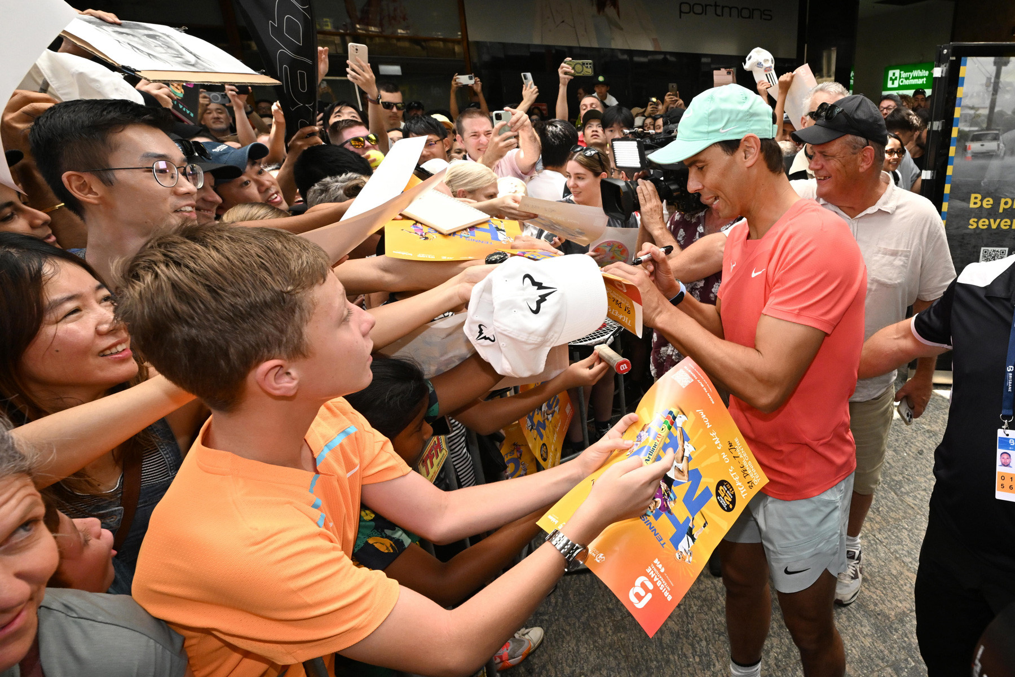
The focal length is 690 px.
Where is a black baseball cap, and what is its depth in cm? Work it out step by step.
Position in the image: (847, 123)
Endpoints: (791, 134), (883, 118)
Size in pixels = √((883 - 791)² + (134 - 118)²) = 93 px
Physical size ≈ 22.9 cm
Distance from the camera = focal length · physical size / size in pixels = 690 · 22.9 / 93 = 169.9 cm
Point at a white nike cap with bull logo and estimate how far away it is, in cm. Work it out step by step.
Position in the image: (534, 311)
Endpoints: (473, 344), (601, 274)
Size in pixels = √((601 - 473)² + (344 - 274)²) = 146 px
Physical size ≈ 21.5 cm
Distance from the camera = focal length · physical size / size in pixels = 690 · 21.5 / 146 = 101.6 cm
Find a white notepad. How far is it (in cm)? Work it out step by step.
Position in the image: (444, 212)
Endpoints: (406, 207), (488, 219)
Size in pixels = √((488 - 406)² + (219 - 207)²) = 83 px
Physical size ≈ 15.9 cm
Distance from the camera = focal length · physical size / size in pixels = 690 · 15.9 / 83 = 132.2 cm
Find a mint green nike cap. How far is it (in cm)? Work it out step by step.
Position in the image: (718, 122)
Endpoints: (649, 155), (764, 102)
Size in pixels = √((764 - 649)² + (155 - 102)²) = 127 px
Physical size ≈ 22.8 cm
Distance from the camera = focal length · physical size / size in pixels = 690 · 22.8 / 127 = 123.9 cm
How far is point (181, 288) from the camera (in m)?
0.831
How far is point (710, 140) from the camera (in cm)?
124.2
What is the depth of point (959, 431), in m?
1.140
